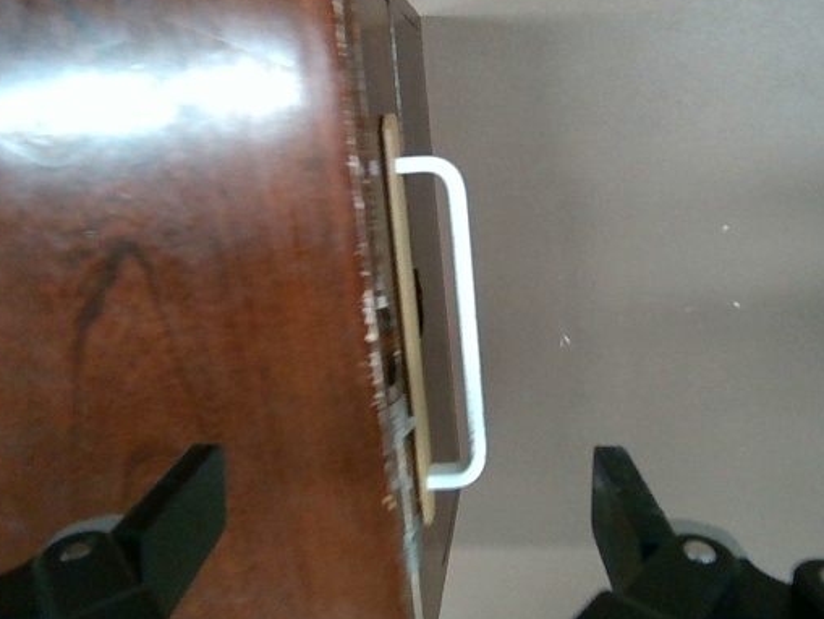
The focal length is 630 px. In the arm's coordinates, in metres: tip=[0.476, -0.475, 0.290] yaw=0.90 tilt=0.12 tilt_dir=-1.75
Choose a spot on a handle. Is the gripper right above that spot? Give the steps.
Handle: at (444, 473)
Where the gripper would land: (477, 267)
Error right in the image ≈ -0.007 m
Error up in the image ≈ -0.070 m
Image right, in the arm's axes = (cos(yaw), sin(yaw)) = (cos(0.90), sin(0.90)) = (0.622, 0.783)
Image up, in the arm's axes = (-sin(yaw), cos(yaw)) = (-0.783, 0.622)
Move = error right × image right + error up × image up = -0.007 × (0.622, 0.783) + (-0.070) × (-0.783, 0.622) = (0.050, -0.049) m
New position = tip + move = (0.476, -0.475) + (0.050, -0.049) = (0.526, -0.524) m
Length of the move = √(0.050² + (-0.049)²) = 0.070 m
Lined up (within 0.02 m)? 0.070 ≥ 0.02, so no
